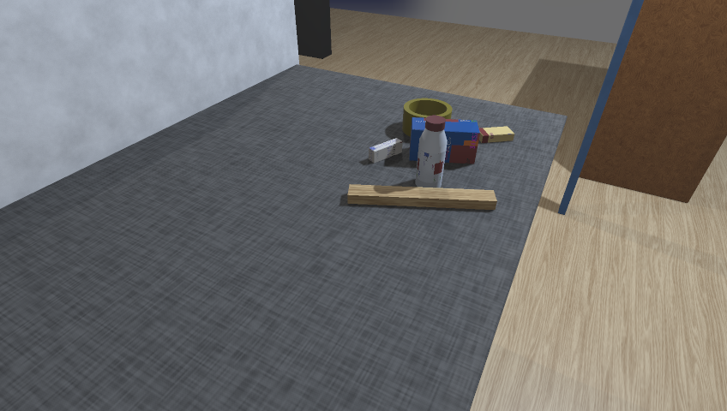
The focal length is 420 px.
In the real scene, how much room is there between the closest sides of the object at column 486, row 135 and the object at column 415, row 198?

0.188 m

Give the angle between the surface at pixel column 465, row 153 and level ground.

90 deg

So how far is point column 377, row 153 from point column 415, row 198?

0.144 m

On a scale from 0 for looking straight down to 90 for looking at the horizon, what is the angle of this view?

53 deg

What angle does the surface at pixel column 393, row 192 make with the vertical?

89 deg

